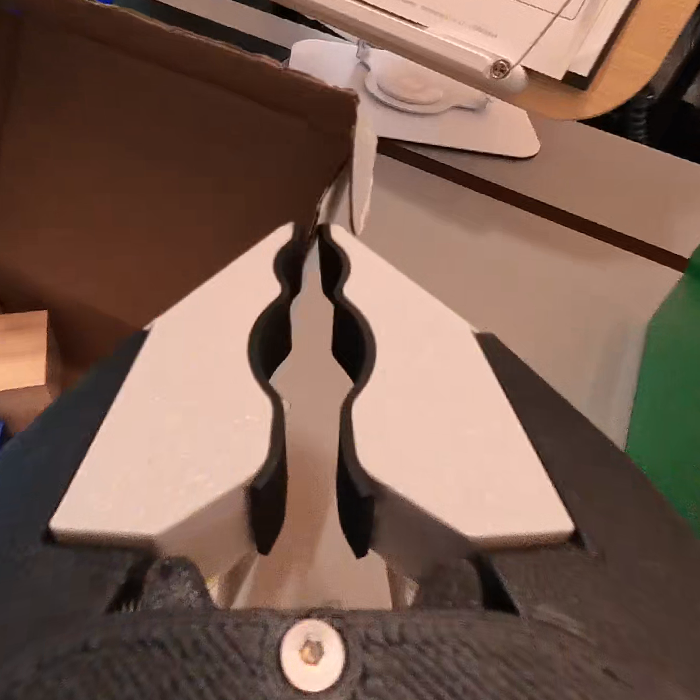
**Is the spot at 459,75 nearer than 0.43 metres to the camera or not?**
yes

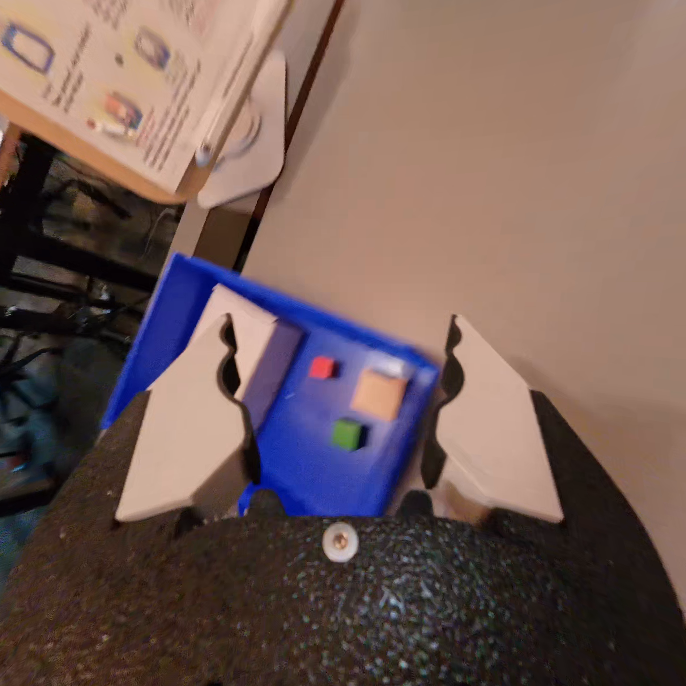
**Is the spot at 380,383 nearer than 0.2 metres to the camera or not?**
no

